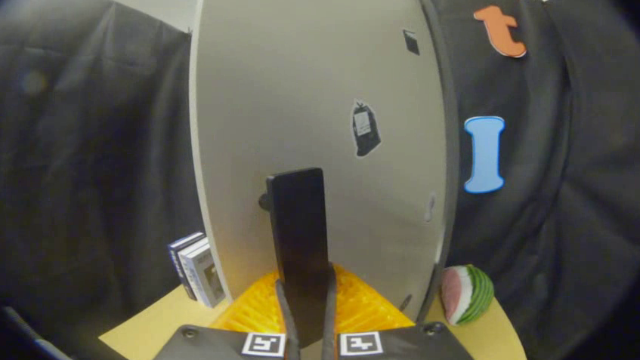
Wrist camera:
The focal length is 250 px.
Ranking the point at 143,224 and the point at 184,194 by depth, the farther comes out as the point at 184,194.
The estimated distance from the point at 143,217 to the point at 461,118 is 1181 millimetres.
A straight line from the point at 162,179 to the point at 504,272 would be 1453 millimetres long.
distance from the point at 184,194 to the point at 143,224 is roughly 249 millimetres
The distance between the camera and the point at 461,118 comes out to 652 millimetres.
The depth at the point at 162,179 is 851 millimetres.
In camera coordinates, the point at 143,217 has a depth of 768 millimetres.
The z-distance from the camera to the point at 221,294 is 721 millimetres.
